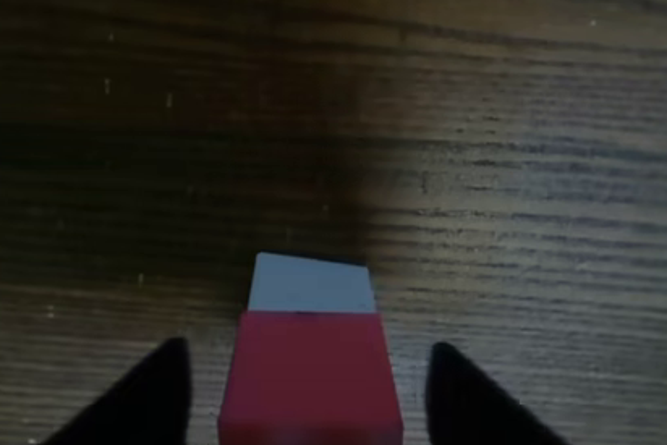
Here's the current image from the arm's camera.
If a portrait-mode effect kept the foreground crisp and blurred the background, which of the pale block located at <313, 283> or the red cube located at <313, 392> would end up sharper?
the red cube

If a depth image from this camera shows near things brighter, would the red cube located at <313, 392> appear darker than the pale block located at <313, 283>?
no

